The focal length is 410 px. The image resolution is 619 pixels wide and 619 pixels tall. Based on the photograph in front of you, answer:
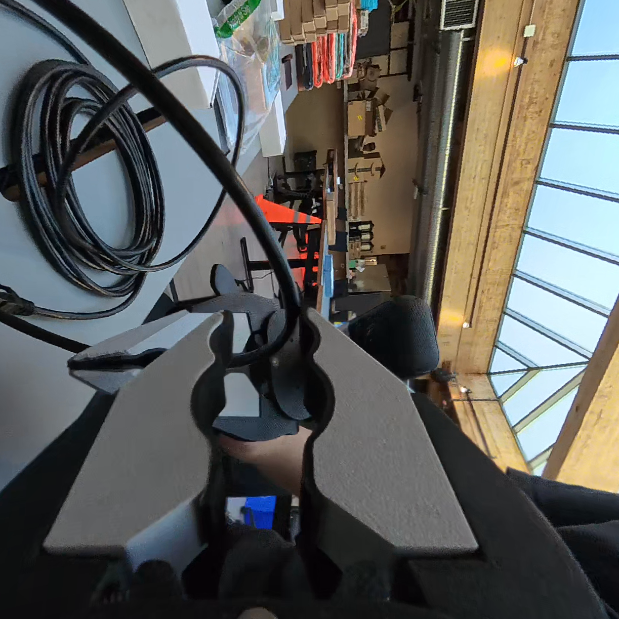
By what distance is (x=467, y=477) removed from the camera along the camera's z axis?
0.075 metres

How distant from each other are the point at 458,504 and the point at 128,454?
61mm

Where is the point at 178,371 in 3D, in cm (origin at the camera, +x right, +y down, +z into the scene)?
(-3.4, 1.6, 9.8)

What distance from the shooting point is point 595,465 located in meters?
3.851

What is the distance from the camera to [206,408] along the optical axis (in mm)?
94

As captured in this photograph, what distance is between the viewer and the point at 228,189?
0.110 meters

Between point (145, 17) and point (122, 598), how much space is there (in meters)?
0.528

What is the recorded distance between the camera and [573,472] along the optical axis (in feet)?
12.859

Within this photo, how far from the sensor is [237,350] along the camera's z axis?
23.1cm

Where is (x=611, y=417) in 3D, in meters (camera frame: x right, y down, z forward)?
(2.430, 0.921, 3.544)

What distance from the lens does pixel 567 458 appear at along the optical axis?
3.835 m

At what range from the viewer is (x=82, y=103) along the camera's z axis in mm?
320

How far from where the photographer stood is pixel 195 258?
2.643 meters

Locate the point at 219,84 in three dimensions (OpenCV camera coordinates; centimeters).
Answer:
(-15.5, -36.3, 70.1)
